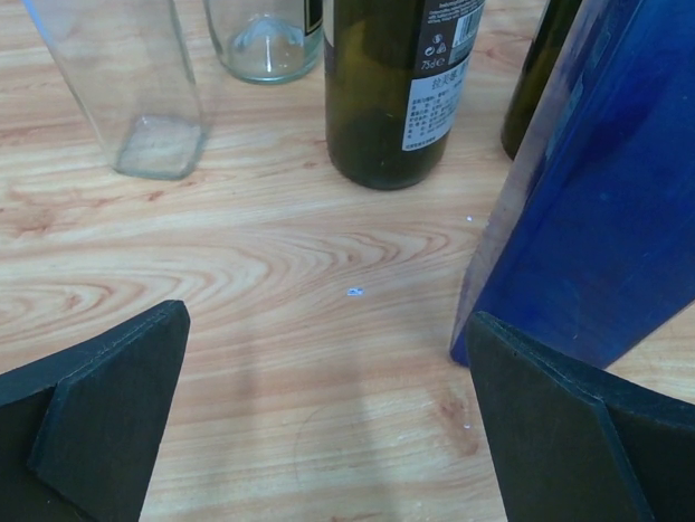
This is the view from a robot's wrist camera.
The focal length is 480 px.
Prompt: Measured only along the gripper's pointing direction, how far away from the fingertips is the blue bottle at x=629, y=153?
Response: Approximately 12mm.

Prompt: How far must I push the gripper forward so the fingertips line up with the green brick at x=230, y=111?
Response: The camera can't see the green brick from here.

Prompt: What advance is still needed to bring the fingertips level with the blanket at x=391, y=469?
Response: I can't see the blanket here.

